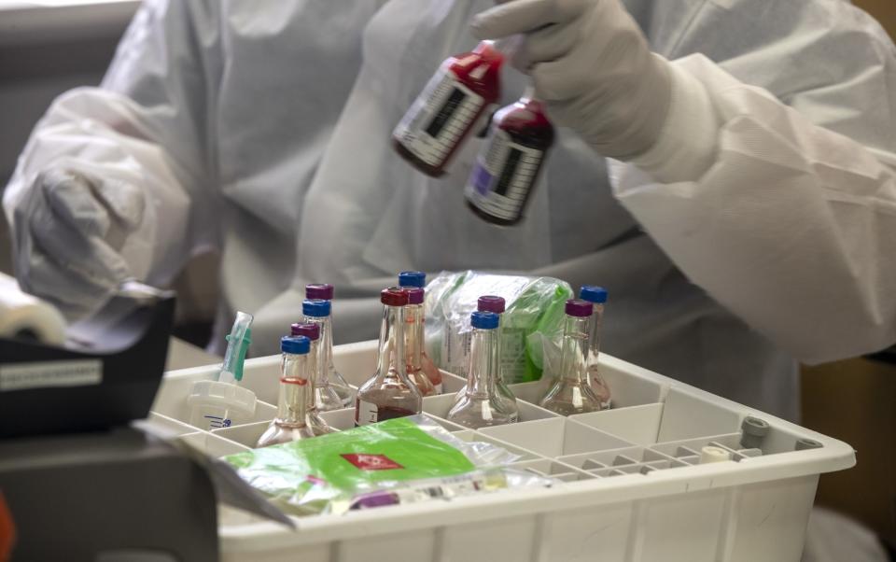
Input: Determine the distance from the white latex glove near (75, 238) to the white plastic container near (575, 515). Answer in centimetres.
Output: 79.5 cm.
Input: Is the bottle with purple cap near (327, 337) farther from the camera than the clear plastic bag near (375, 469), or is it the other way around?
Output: The bottle with purple cap.
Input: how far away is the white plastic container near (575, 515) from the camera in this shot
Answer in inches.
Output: 34.6 in.
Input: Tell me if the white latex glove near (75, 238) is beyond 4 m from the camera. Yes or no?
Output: No.
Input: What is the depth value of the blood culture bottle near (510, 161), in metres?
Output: 1.081 m.
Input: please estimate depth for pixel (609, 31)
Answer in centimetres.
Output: 114.1 cm.
